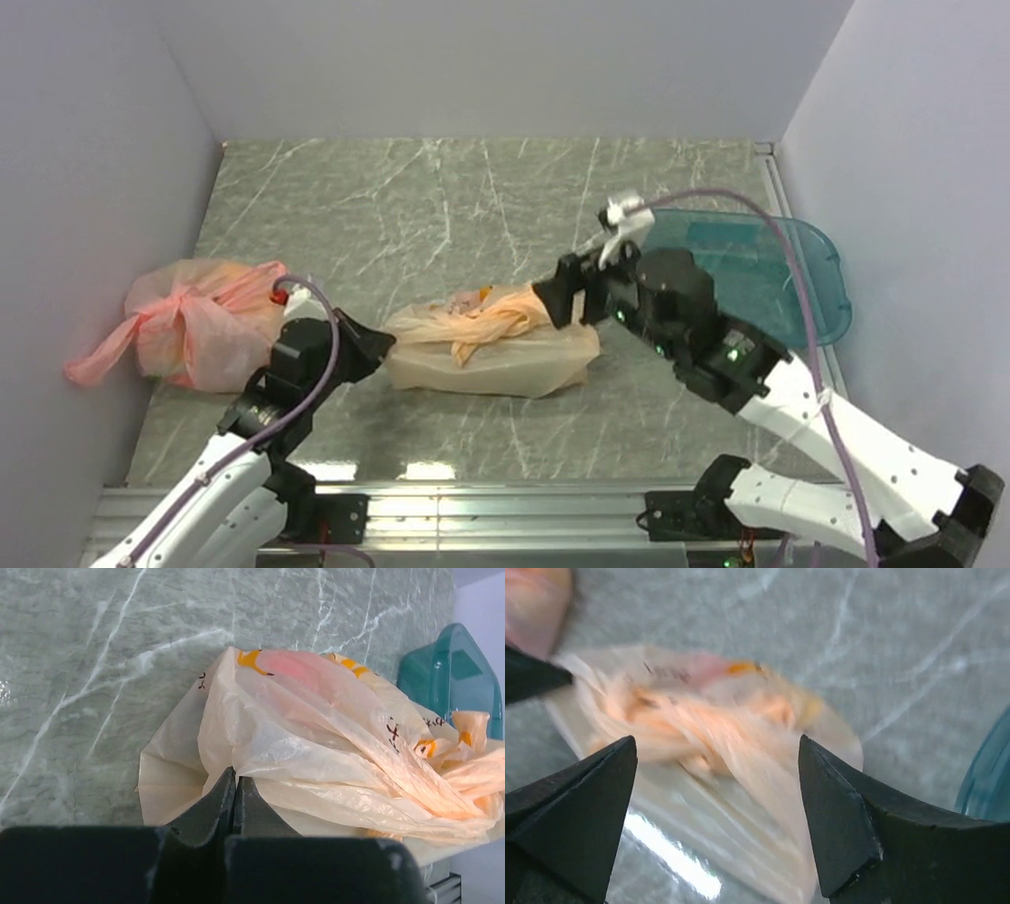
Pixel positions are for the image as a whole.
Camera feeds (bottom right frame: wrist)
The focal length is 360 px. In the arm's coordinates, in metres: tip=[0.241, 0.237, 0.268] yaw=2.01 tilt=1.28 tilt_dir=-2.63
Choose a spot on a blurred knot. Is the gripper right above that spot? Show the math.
Blurred knot: pixel (694, 730)
Where the gripper would land: (758, 787)
Error right in the picture: about -0.046 m
Error up in the picture: about 0.041 m
Picture right, in the arm's axes = (cos(yaw), sin(yaw)) = (cos(2.01), sin(2.01)) = (-0.425, 0.905)
Picture up, in the arm's axes = (-sin(yaw), cos(yaw)) = (-0.905, -0.425)
Move = error right * picture right + error up * picture up = -0.046 * (-0.425, 0.905) + 0.041 * (-0.905, -0.425) = (-0.018, -0.059) m
Target = tip + move = (0.241, 0.237) + (-0.018, -0.059) = (0.223, 0.178) m
Length of the move = sqrt((-0.018)^2 + (-0.059)^2) = 0.062 m
Lined up (within 0.02 m)? 0.062 >= 0.02, so no
